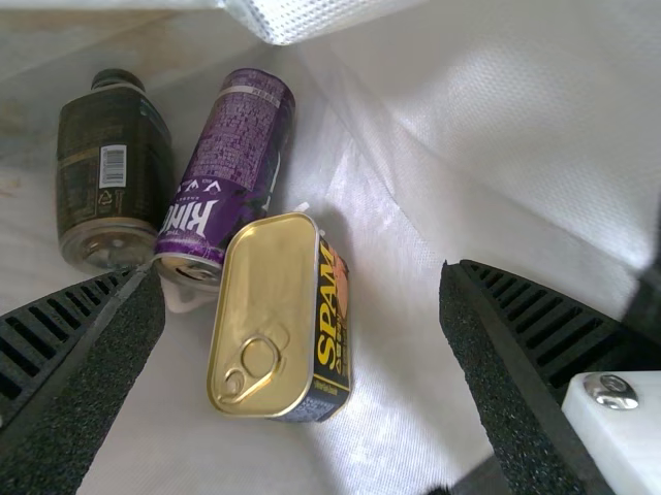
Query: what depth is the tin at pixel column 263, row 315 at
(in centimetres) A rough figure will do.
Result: 20 centimetres
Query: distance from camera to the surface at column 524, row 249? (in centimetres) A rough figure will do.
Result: 24 centimetres
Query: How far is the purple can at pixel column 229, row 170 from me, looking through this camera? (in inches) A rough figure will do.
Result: 10 inches
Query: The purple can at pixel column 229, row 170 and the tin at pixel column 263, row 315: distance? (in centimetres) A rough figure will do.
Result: 9 centimetres
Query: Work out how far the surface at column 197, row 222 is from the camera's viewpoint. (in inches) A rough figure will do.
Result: 9 inches
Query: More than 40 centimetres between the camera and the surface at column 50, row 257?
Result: No
